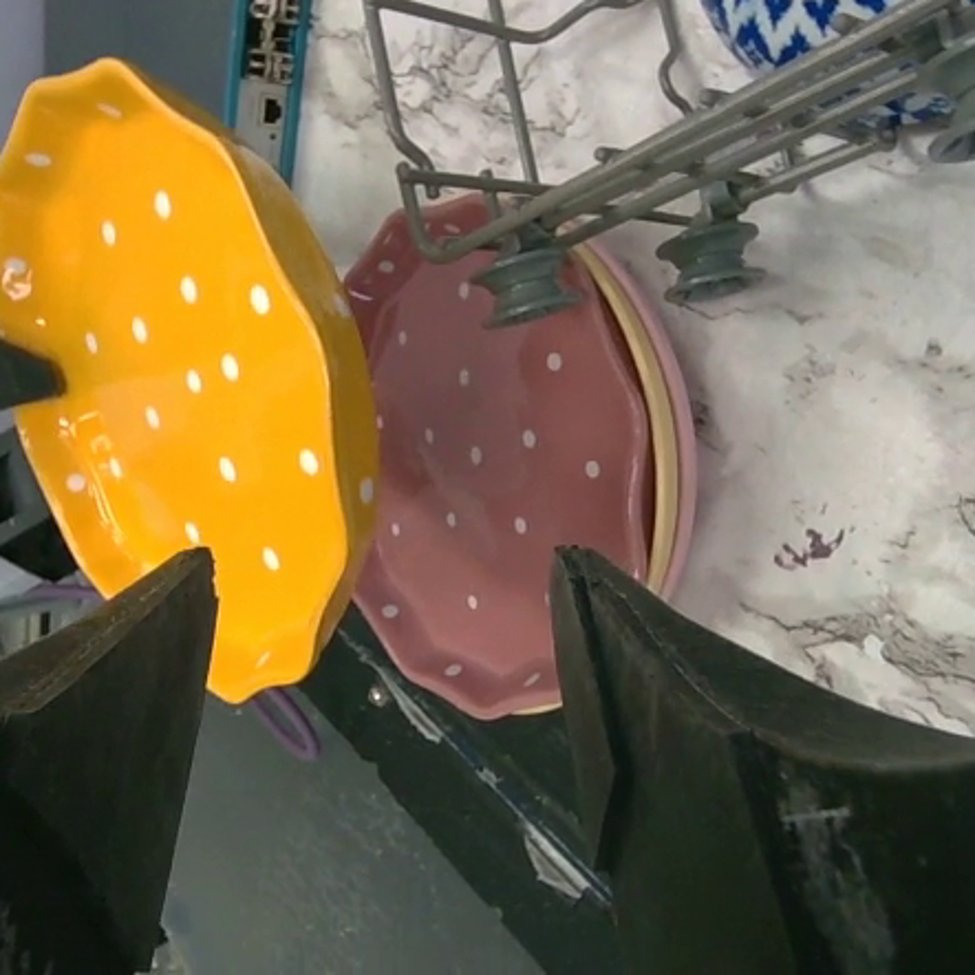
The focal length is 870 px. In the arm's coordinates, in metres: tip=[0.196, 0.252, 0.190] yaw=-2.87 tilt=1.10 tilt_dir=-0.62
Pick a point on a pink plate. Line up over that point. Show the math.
Pink plate: pixel (515, 429)
Going straight down, the gripper lands at: (857, 472)
Gap right in the picture ≈ -0.109 m
Gap up in the picture ≈ 0.011 m
Picture right, in the arm's axes = (cos(yaw), sin(yaw)) = (cos(-2.87), sin(-2.87)) = (-0.963, -0.268)
Picture up, in the arm's axes = (-sin(yaw), cos(yaw)) = (0.268, -0.963)
Move = gap right × picture right + gap up × picture up = -0.109 × (-0.963, -0.268) + 0.011 × (0.268, -0.963) = (0.108, 0.019) m
Target = tip + move = (0.196, 0.252) + (0.108, 0.019) = (0.304, 0.271) m
Length of the move = √(0.108² + 0.019²) = 0.110 m
Lined up to begin with (within 0.02 m)? 0.110 ≥ 0.02, so no
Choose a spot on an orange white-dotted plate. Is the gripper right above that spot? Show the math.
Orange white-dotted plate: pixel (162, 268)
Going straight down, the gripper lands at: (857, 472)
Gap right in the picture ≈ -0.137 m
Gap up in the picture ≈ 0.065 m
Picture right, in the arm's axes = (cos(yaw), sin(yaw)) = (cos(-2.87), sin(-2.87)) = (-0.963, -0.268)
Picture up, in the arm's axes = (-sin(yaw), cos(yaw)) = (0.268, -0.963)
Move = gap right × picture right + gap up × picture up = -0.137 × (-0.963, -0.268) + 0.065 × (0.268, -0.963) = (0.149, -0.026) m
Target = tip + move = (0.196, 0.252) + (0.149, -0.026) = (0.345, 0.226) m
Length of the move = √(0.149² + (-0.026)²) = 0.151 m
Lined up (within 0.02 m)? 0.151 ≥ 0.02, so no
